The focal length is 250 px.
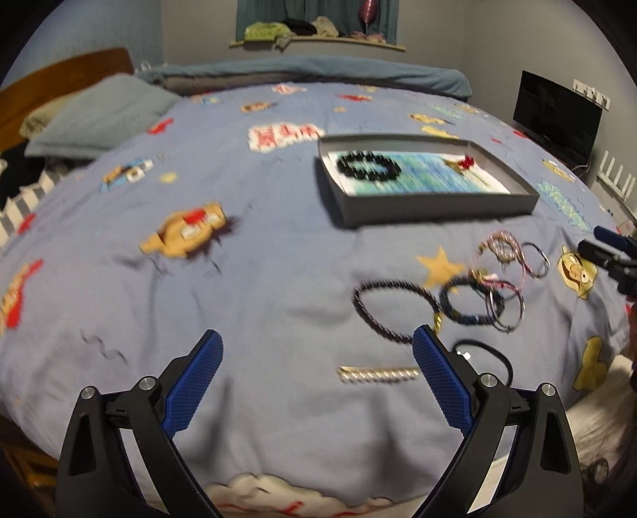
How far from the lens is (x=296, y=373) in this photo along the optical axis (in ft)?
0.482

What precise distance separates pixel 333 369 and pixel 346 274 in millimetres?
75

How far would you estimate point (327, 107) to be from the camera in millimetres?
589

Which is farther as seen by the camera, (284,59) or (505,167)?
(284,59)

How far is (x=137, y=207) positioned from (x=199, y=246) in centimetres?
16.4

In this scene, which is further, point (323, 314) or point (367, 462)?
point (323, 314)

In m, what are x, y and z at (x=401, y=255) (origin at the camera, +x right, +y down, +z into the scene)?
(0.073, -0.007, 0.207)

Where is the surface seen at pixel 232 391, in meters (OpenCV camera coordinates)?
(-0.055, 0.081, 0.134)

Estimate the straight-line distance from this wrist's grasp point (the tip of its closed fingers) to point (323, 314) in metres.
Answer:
0.041

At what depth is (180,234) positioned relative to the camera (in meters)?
0.222

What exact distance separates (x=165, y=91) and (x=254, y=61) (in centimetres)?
45.8

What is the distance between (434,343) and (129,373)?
0.194 metres

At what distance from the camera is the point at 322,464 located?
0.111m

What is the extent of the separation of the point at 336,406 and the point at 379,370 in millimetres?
39

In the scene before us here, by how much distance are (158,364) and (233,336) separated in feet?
0.205

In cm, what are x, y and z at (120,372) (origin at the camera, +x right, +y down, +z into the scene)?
(-14.6, 8.1, 12.3)

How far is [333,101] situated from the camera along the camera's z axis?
0.648m

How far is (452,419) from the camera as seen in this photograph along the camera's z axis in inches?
2.44

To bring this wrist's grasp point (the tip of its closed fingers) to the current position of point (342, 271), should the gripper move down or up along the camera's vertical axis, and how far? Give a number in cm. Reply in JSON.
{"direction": "up", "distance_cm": 2.8}

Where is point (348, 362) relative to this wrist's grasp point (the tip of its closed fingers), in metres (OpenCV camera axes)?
(0.020, 0.032, 0.025)

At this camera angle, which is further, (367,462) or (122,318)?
(122,318)

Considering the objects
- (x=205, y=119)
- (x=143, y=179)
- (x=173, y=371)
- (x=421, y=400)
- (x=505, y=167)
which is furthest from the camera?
(x=205, y=119)

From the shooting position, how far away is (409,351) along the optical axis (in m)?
0.161

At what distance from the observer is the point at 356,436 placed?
125 mm

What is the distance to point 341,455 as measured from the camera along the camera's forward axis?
116 millimetres

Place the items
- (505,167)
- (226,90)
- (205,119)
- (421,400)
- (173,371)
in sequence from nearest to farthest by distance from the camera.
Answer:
1. (173,371)
2. (421,400)
3. (505,167)
4. (205,119)
5. (226,90)

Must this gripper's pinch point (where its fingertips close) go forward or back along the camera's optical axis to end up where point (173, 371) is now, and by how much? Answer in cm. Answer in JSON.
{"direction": "back", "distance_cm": 6.0}
